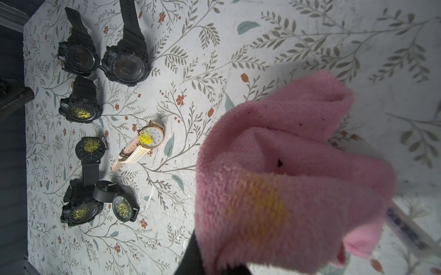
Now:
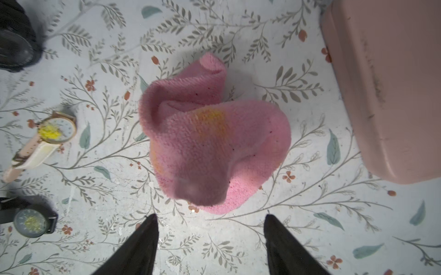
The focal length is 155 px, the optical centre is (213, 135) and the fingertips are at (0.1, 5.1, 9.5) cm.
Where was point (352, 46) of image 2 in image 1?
out of view
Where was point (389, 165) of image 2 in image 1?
out of view
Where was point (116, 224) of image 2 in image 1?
[181, 236]
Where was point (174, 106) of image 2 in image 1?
[261, 136]
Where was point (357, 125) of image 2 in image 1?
out of view
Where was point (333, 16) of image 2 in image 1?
out of view
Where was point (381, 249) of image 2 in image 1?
out of view
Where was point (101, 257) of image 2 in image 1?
[165, 261]
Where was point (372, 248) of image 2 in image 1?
out of view
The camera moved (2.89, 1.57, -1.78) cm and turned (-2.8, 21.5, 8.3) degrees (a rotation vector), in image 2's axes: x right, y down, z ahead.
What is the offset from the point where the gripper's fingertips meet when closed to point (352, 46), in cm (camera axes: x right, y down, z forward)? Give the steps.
Match in image 1: out of view, so can't triangulate
Depth ≈ 12.8 cm
Right of the camera ≈ 11.6 cm
Down from the camera ≈ -6.9 cm
From the fingertips = (right, down, depth) − fingertips = (11.6, -6.9, 12.8) − (0.1, 5.1, 9.5) = (11.5, -12.0, 3.3) cm
Is that point where the fingertips would close? no
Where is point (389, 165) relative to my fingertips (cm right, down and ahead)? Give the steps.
Match in image 1: out of view, so can't triangulate
Depth ≈ 13.2 cm
Right of the camera ≈ 15.1 cm
Down from the camera ≈ 2.4 cm
From the fingertips = (right, down, depth) − fingertips = (15.1, 2.4, 13.2) − (0.1, 5.1, 9.5) = (15.0, -2.7, 3.7) cm
Is that point where the fingertips would close? no
